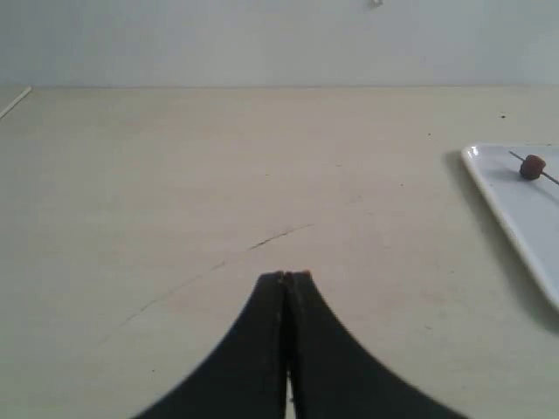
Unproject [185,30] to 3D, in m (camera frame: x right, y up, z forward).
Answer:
(-0.134, 0.232, 0.633)

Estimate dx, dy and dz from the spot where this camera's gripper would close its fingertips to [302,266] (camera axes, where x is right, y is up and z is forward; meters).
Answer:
(0.019, -0.033, 0.240)

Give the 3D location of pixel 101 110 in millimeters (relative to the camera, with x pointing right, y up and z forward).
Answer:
(-250, 113, 616)

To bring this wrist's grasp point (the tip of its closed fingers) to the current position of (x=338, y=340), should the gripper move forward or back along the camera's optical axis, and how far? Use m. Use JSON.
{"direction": "back", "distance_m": 0.039}

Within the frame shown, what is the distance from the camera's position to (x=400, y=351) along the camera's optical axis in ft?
0.96

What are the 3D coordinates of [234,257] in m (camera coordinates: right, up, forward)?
(-0.037, -0.058, 0.369)

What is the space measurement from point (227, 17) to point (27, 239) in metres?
0.40

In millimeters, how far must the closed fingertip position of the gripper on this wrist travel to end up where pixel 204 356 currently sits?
196

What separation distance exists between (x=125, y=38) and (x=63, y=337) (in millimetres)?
472

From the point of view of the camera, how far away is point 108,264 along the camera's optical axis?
1.191 ft

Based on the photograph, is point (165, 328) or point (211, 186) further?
point (211, 186)

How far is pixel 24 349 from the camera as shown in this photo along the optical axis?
11.71 inches

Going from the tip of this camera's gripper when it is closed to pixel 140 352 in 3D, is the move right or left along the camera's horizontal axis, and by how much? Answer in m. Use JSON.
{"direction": "left", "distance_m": 0.095}

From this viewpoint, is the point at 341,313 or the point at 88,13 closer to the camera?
the point at 341,313

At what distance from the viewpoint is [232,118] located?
59.3cm

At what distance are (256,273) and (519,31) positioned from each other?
1.839 ft

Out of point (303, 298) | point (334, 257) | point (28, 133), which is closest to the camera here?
point (303, 298)

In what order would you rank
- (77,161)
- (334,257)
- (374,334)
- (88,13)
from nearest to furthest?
(374,334) → (334,257) → (77,161) → (88,13)

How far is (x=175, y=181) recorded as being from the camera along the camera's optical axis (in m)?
0.47

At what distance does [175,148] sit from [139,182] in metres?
0.08

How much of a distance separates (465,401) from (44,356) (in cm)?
27.4

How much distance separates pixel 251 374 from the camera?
2.79 inches

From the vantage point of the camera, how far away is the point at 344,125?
57.4cm

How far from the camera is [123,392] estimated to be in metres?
0.27

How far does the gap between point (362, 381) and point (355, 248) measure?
1.034 ft

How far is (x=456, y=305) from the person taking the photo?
1.070ft

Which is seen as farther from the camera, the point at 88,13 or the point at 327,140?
the point at 88,13
